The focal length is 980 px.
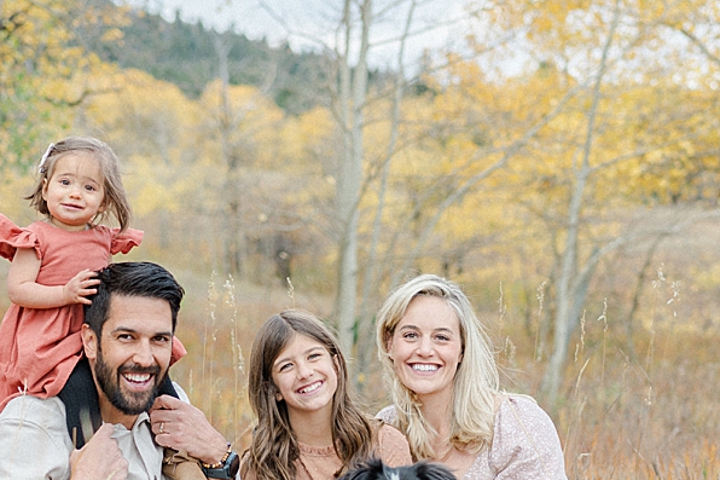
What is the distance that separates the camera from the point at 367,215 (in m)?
8.21

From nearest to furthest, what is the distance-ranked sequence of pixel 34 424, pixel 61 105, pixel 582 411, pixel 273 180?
pixel 34 424 → pixel 582 411 → pixel 61 105 → pixel 273 180

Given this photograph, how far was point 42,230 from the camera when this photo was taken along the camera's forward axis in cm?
282

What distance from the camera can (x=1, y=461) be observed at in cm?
245

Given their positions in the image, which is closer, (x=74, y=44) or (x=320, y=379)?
(x=320, y=379)

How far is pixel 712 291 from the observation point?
24.3 m

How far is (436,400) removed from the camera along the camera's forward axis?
319cm

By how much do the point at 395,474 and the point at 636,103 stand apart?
1116 cm

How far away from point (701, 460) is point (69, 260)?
3221mm

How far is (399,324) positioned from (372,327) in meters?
4.07

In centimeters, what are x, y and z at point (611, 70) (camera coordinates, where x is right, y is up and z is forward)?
(311, 208, 1242)

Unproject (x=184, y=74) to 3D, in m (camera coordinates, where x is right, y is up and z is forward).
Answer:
(-11.89, 11.11, 66.23)

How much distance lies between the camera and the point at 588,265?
6.66 m

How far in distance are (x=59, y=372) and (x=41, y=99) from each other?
12.6 m

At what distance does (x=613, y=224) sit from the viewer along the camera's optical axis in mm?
17038

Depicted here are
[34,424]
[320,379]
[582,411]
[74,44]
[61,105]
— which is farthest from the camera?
[74,44]

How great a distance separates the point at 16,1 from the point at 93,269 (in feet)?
48.3

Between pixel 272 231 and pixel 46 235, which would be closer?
pixel 46 235

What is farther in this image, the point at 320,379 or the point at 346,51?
the point at 346,51

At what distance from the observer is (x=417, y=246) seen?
715cm

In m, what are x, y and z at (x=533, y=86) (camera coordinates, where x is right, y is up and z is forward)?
(2.65, 2.33, 15.30)

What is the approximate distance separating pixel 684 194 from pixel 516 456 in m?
16.2

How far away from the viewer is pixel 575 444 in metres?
4.86
